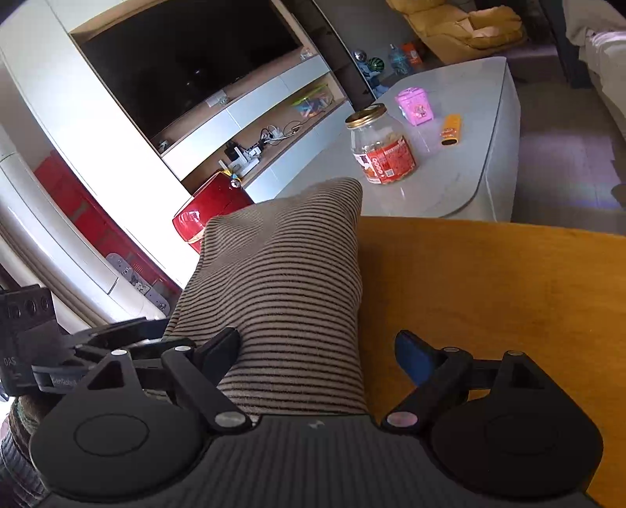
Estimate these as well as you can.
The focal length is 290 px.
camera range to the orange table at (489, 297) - 15.5 cm
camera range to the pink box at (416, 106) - 64.2 cm
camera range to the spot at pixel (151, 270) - 176.9 cm
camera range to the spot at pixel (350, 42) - 244.3 cm
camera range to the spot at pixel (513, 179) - 63.0 cm
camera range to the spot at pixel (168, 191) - 157.4 cm
